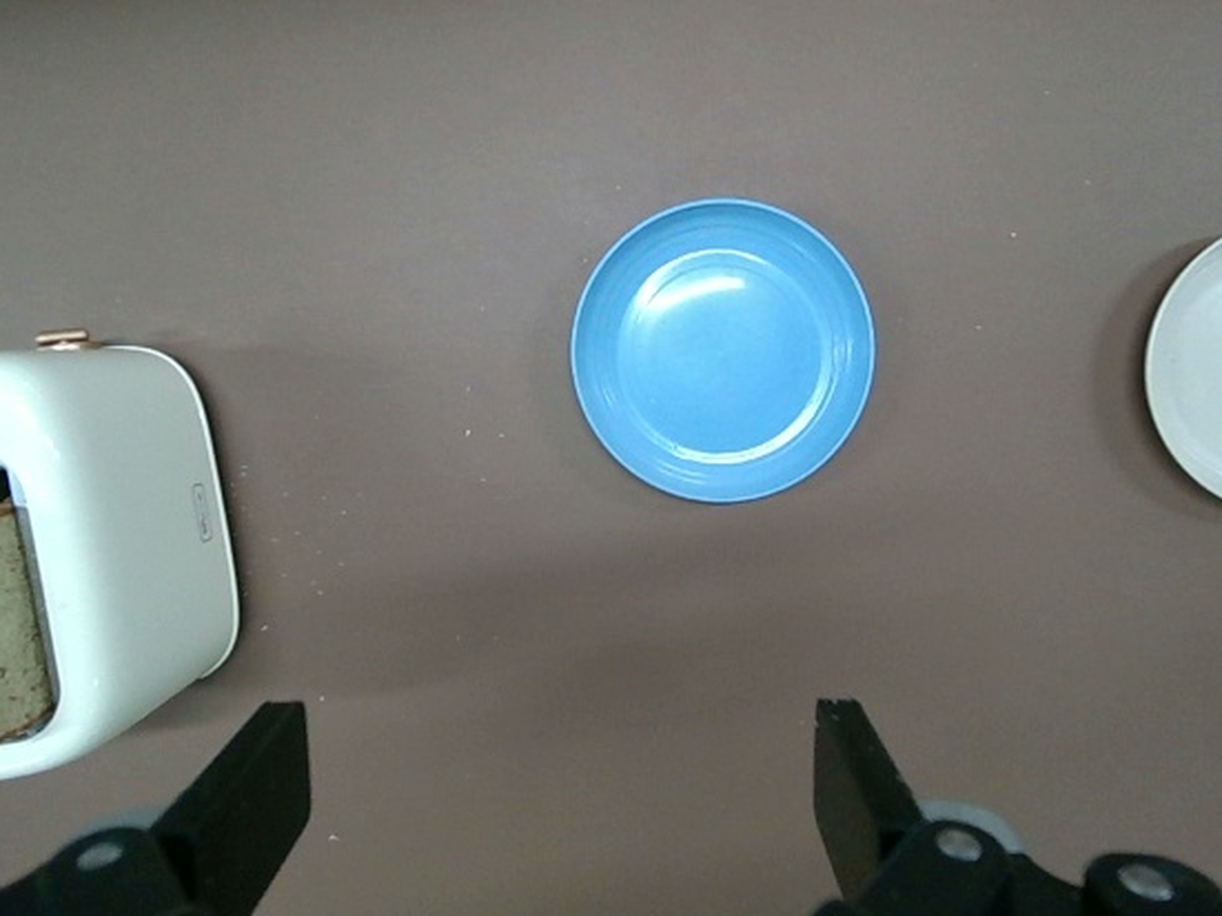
In the wrist camera image, does the toaster need to be moved right or left to be at the blue plate at (724,327)?
right
Does the blue plate at (724,327) measure under 0.27 m across? True or false?
True
